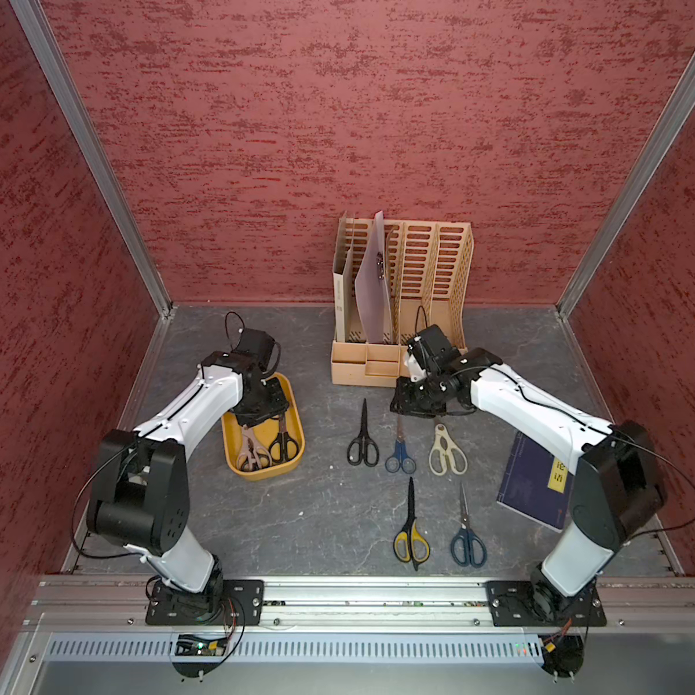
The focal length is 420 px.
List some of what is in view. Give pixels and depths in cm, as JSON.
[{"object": "blue handled small scissors", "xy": [401, 458], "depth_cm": 93.3}, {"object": "yellow black handled scissors", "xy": [410, 545], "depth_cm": 81.4}, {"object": "dark blue handled scissors", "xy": [466, 547], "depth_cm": 81.4}, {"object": "cream handled kitchen scissors", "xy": [446, 453], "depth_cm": 93.3}, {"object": "aluminium base rail", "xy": [328, 610], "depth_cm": 75.1}, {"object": "beige plastic file organizer", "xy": [372, 319], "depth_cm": 107.0}]
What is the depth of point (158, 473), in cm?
45.4
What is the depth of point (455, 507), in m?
0.87
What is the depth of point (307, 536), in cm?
83.4
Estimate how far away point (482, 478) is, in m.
0.91
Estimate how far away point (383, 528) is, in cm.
84.2
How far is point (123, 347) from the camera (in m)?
1.06
